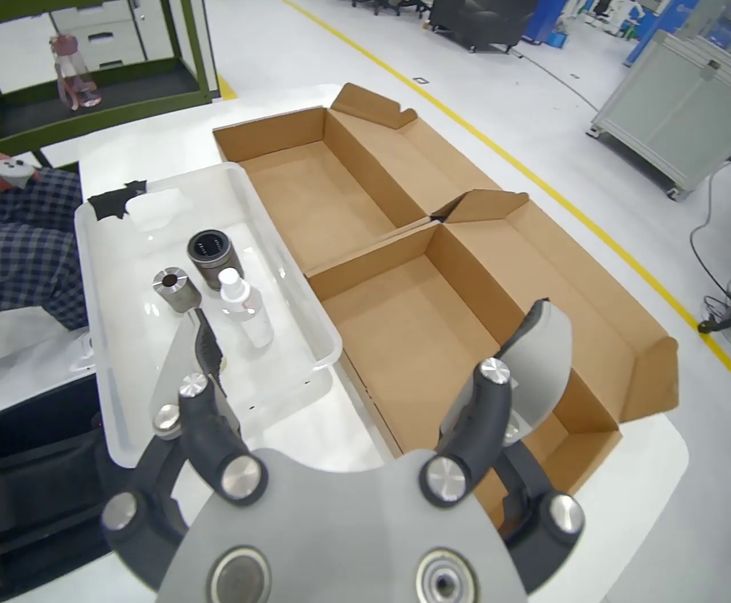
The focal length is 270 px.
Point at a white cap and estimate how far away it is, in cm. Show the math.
Pixel: (235, 289)
Edges: (232, 267), (237, 302)
Apparent size = √((237 − 232)² + (302 − 267)²) = 35 px
True size ≈ 3.1 cm
Distance = focal length × true size / apparent size = 270 × 3.1 / 35 = 23.9 cm
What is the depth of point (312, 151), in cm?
53.9
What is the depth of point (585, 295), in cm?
43.8
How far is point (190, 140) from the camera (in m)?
0.522
